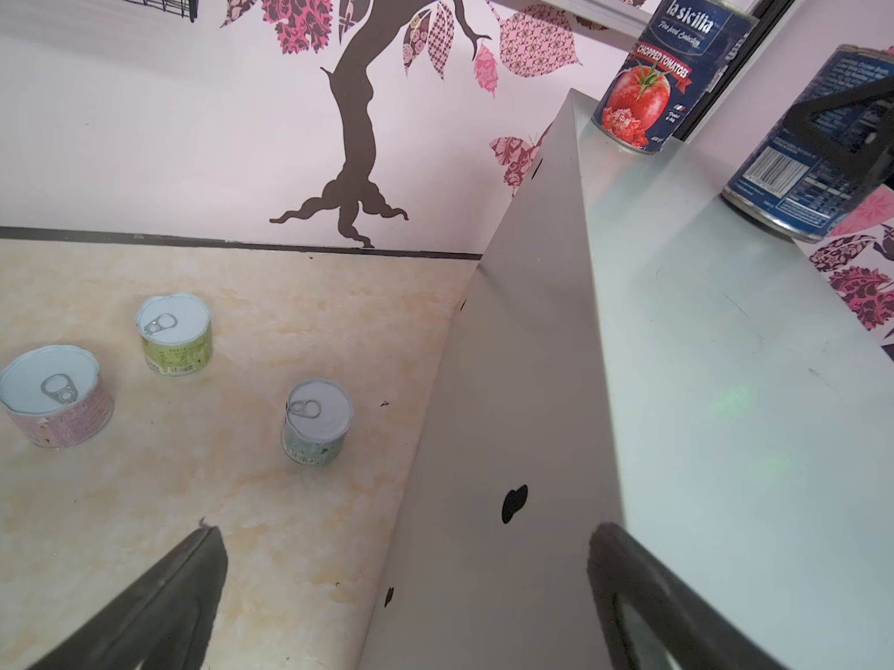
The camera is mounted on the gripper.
Relative to my gripper, is the tall tomato can at <694, 34> on the left or the right?
Answer:
Right
How far apart are the fingertips and the green can at <172, 318>? A rough figure will do. Say it as you would aloud.
Answer:
Forty-four centimetres
In which lateral direction, left or right, does the pink can at <52, 395> sit relative to the gripper?
Answer:
Left
What is the remaining forward travel for the fingers to reach the pink can at <52, 395>? A rough figure will do. Say it as you would aloud.
Answer:
Twenty-three centimetres
How much farther forward along the gripper's axis is the tall tomato can at <694, 34> than the fingertips? A rough figure will do. Say it as you would aloud.
Answer:
Thirty-one centimetres
Up or down, and how much, to bring the fingers in line with the tall tomato can at <694, 34> in the wrist camera picture? A rough figure will do. Say it as you would aloud.
Answer:
Fifteen centimetres up
